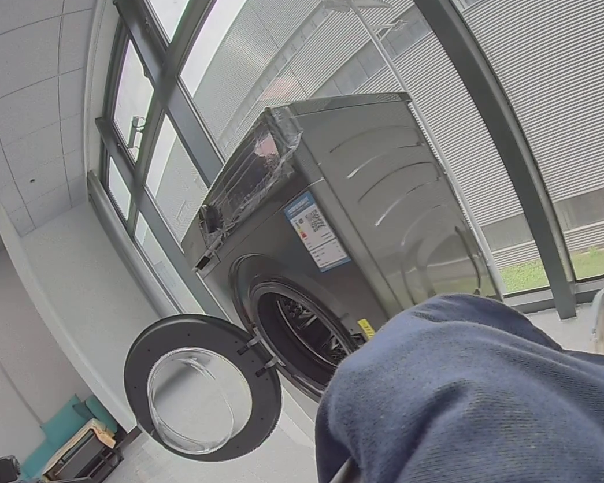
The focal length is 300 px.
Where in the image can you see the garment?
(524,453)

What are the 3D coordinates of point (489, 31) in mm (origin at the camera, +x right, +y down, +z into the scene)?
(509, -675, 716)

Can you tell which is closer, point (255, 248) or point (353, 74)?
point (255, 248)

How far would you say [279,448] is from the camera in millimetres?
1088

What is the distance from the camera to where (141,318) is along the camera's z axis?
3820 mm

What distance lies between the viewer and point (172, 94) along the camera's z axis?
6.172 feet

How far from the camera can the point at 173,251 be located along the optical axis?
3.05 meters

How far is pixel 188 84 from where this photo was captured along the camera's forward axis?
186.9 centimetres

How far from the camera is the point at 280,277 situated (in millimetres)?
579

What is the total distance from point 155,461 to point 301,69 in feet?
8.36

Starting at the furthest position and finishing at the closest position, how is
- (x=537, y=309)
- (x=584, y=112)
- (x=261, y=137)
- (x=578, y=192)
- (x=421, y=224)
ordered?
(x=537, y=309) > (x=578, y=192) > (x=584, y=112) > (x=421, y=224) > (x=261, y=137)

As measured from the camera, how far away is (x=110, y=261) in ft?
12.74

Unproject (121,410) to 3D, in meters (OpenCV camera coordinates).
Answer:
(-2.025, 1.652, 2.766)

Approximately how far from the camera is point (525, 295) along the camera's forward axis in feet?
3.02

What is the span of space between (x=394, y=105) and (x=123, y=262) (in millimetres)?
4294

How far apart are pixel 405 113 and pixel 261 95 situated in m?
1.08

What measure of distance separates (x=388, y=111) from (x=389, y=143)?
84 mm

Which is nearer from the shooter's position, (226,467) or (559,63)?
(559,63)
